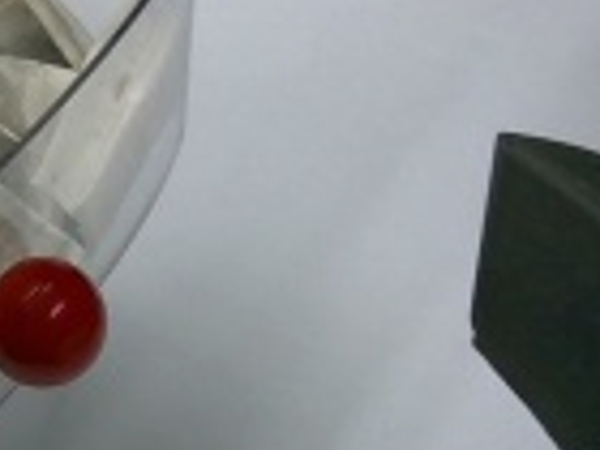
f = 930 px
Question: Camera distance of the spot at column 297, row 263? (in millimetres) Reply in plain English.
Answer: From where the picture was taken, the spot at column 297, row 263 is about 291 millimetres away.

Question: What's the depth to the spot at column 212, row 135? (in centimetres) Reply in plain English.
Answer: Measured from the camera, the spot at column 212, row 135 is 31.8 centimetres away.

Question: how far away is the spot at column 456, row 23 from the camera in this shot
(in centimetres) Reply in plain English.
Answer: From the lens, the spot at column 456, row 23 is about 35.4 centimetres away.

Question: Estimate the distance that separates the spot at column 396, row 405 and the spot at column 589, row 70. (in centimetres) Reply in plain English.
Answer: The vector from the spot at column 396, row 405 to the spot at column 589, row 70 has a length of 14.5 centimetres.

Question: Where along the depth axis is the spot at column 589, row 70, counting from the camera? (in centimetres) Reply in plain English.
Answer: The spot at column 589, row 70 lies at roughly 34.3 centimetres from the camera.

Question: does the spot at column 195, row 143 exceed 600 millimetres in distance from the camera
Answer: no

